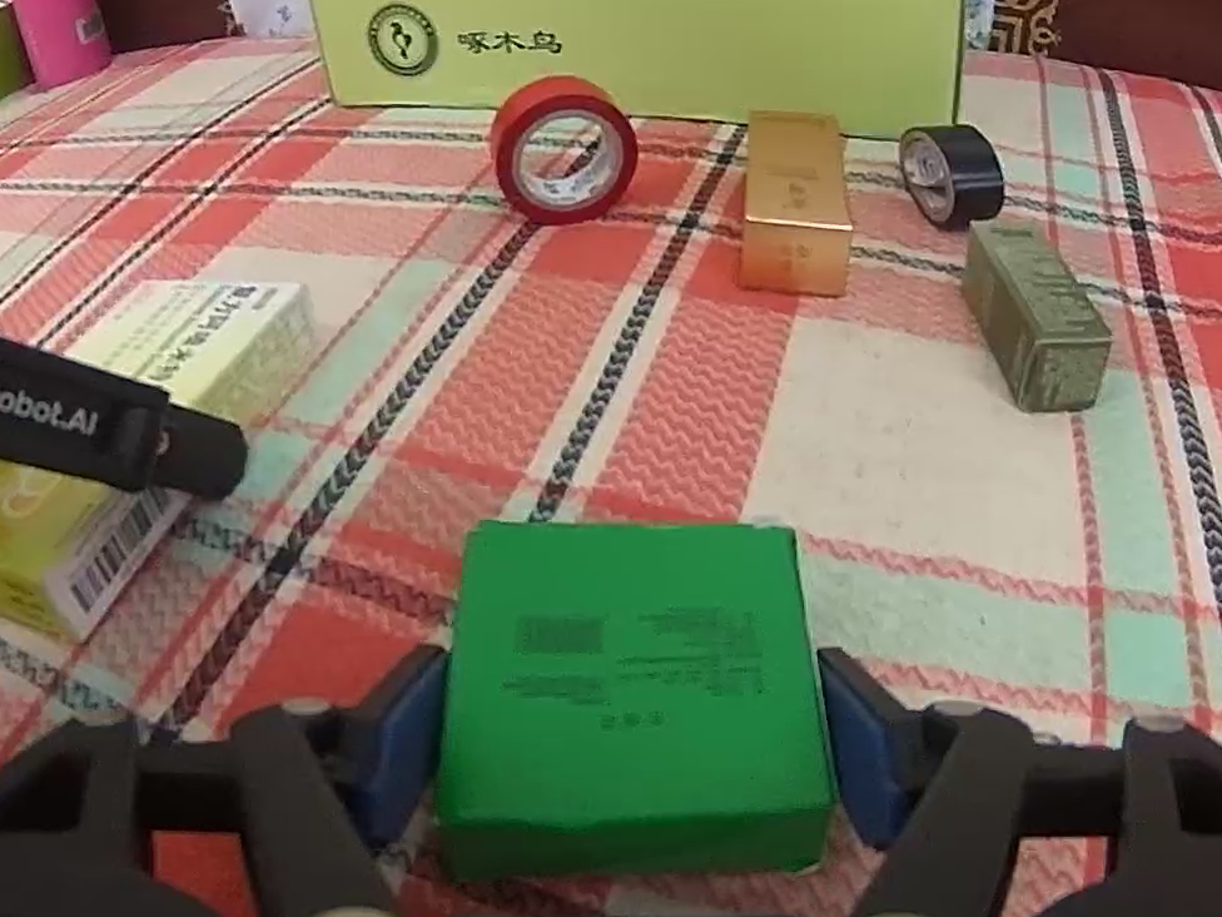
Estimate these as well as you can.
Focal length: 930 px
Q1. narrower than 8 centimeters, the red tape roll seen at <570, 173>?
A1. Yes

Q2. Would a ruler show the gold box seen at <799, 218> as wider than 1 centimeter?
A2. Yes

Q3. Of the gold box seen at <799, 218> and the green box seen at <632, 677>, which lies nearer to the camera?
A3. The green box

